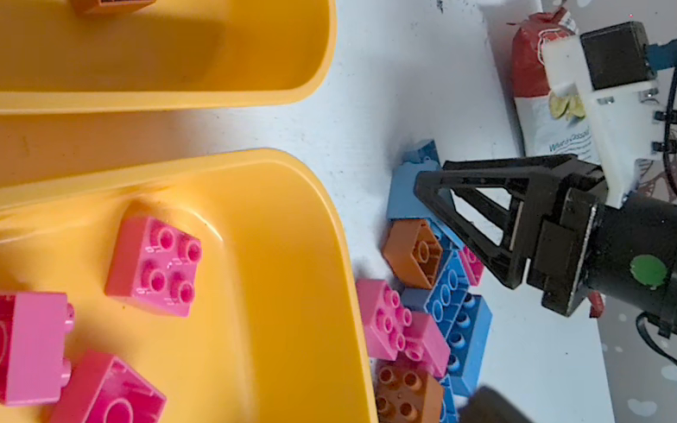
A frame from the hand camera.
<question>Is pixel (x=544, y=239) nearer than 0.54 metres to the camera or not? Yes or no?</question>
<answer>yes</answer>
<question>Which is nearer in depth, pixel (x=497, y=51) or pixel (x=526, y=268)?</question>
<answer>Pixel (x=526, y=268).</answer>
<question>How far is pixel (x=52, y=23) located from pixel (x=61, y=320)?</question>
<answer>Somewhere around 0.114 metres.</answer>
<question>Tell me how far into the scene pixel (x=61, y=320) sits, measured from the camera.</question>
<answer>Maybe 0.187 metres.</answer>
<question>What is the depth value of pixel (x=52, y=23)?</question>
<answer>It's about 0.217 metres away.</answer>
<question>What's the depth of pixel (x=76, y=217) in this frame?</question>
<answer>0.224 metres or so.</answer>
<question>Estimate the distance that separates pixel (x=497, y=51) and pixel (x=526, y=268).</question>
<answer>I get 0.318 metres.</answer>
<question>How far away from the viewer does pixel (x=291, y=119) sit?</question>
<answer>About 0.357 metres from the camera.</answer>
